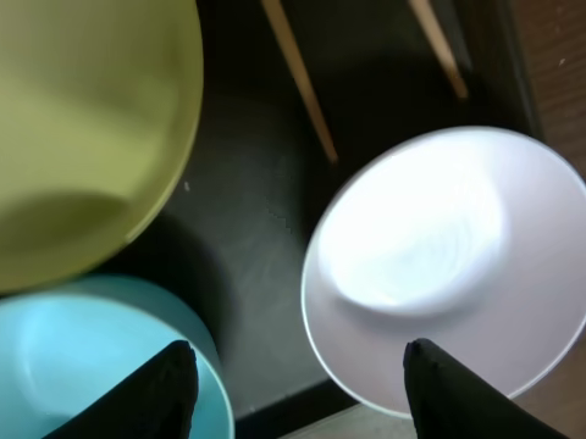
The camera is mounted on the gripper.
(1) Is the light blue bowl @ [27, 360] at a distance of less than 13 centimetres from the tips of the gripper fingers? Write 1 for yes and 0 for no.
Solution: 0
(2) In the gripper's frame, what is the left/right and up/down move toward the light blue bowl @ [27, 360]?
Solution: 12.6 centimetres to the left / 6.8 centimetres down
